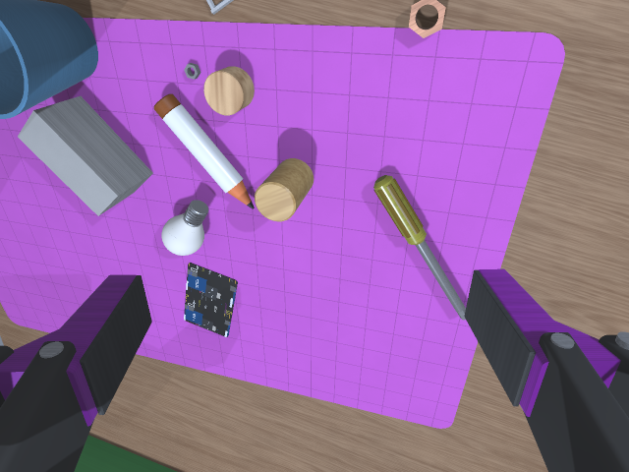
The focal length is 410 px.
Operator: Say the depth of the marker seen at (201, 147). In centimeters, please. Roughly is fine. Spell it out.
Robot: thirty-one centimetres
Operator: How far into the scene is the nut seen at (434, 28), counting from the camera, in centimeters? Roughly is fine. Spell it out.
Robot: twenty-four centimetres
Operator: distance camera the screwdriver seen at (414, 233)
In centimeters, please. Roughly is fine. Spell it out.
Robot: thirty centimetres
